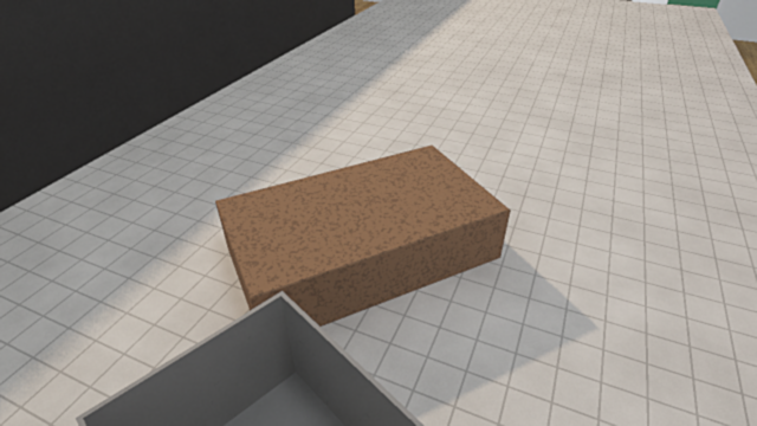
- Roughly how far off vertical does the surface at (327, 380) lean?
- Roughly 0°.
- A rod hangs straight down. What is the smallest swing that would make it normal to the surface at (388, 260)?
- Roughly 90°.
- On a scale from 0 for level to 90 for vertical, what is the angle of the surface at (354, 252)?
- Roughly 0°.
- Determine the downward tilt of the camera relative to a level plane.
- Roughly 37°.
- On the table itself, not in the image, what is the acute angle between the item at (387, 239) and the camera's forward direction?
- Roughly 64°.
